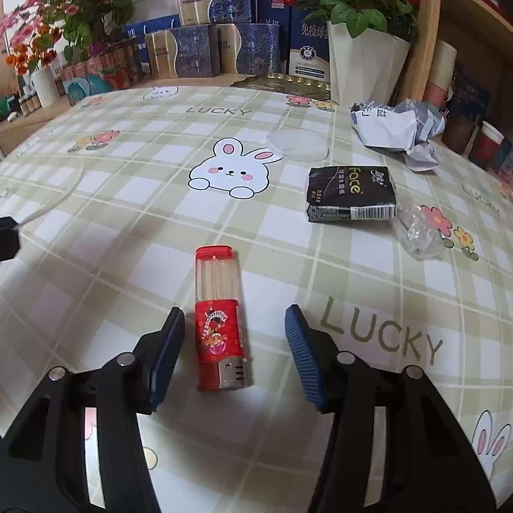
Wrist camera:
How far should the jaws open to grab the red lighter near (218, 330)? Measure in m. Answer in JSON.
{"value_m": 0.022}
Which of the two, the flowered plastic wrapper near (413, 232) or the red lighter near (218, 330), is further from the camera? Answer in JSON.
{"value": "flowered plastic wrapper"}
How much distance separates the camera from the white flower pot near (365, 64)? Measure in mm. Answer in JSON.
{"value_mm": 288}
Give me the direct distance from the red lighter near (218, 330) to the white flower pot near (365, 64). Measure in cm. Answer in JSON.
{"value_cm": 47.6}
